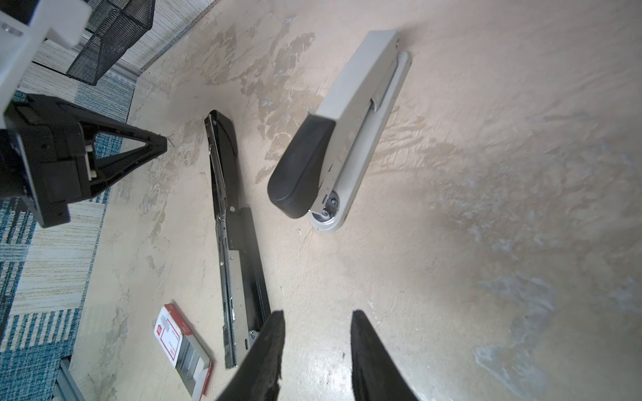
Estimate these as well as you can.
> If you were moving the grey staple strips instead, would you move it left or right, as the camera sees it, to put it dead centre?
right
> Looking at this photo's reflection in a mirror, which side of the picture is the grey staple strips on, left or right?
right
